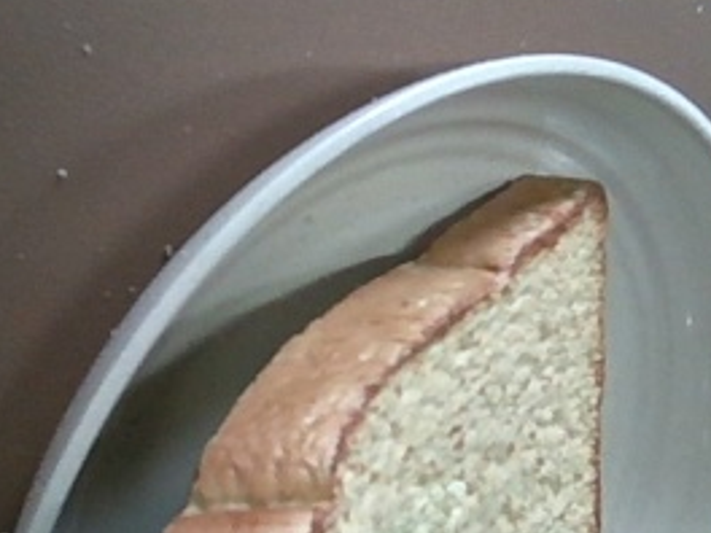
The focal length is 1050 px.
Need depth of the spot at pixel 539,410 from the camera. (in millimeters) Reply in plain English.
From where the picture was taken, the spot at pixel 539,410 is about 194 mm away.
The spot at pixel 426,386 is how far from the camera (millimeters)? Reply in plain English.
Relative to the camera, the spot at pixel 426,386 sits at a depth of 161 mm.
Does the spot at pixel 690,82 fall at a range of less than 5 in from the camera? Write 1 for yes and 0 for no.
0
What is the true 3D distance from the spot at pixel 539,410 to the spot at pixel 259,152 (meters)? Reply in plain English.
The distance of the spot at pixel 539,410 from the spot at pixel 259,152 is about 0.07 m.
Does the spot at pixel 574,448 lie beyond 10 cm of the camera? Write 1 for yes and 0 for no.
1
